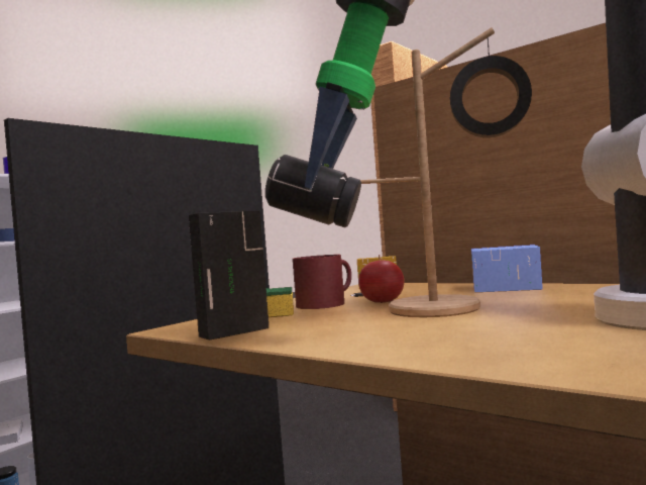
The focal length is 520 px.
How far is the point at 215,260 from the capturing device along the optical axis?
27.09 inches

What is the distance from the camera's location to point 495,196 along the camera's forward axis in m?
1.149

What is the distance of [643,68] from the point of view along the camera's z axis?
551mm

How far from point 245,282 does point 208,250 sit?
0.228ft

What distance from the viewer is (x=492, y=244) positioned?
3.808 ft

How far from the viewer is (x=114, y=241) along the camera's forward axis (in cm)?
112.6

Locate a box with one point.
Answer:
[228,273]

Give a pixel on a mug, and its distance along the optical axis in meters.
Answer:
(320,281), 0.880 meters

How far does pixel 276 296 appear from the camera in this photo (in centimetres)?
82.7

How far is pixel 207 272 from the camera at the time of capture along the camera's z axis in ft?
2.234

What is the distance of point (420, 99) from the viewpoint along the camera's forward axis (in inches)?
30.23

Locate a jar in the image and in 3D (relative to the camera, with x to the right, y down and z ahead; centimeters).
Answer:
[314,202], at (-0.9, -4.2, 54.9)

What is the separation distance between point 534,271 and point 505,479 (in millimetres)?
562

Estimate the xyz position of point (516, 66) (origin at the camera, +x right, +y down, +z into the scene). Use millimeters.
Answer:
(267, -243, 714)

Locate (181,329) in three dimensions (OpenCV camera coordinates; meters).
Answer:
(-0.212, 0.130, 0.780)

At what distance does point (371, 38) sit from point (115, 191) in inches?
30.65

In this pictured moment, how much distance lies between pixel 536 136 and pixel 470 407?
0.812m
